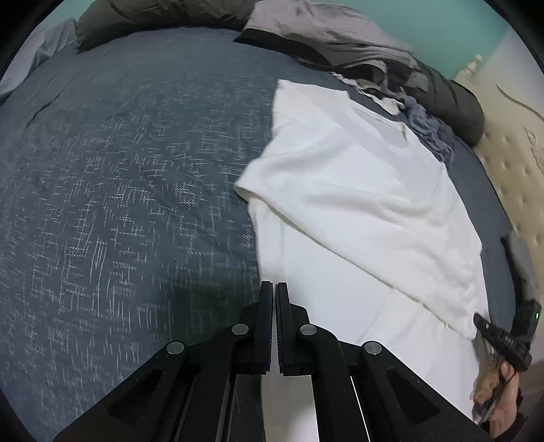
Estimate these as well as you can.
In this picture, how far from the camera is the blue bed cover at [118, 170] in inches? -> Roughly 5.4 inches.
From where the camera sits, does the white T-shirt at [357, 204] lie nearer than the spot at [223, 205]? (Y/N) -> N.
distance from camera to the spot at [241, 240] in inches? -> Roughly 5.7 inches.
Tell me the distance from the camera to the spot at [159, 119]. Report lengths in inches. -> Roughly 6.8 inches.
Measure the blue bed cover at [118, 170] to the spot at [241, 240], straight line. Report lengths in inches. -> Roughly 4.8 inches.
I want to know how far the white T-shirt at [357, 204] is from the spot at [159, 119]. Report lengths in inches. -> Roughly 8.7 inches.
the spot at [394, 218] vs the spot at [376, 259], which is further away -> The spot at [394, 218].
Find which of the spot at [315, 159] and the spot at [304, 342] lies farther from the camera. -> The spot at [315, 159].
